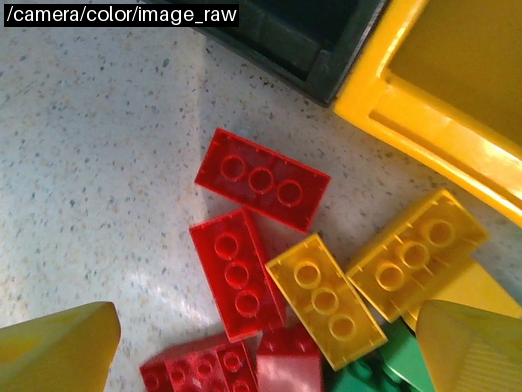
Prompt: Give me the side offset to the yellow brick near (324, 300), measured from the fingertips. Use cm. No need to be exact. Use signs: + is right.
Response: 3

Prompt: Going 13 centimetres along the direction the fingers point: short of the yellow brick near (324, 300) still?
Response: No

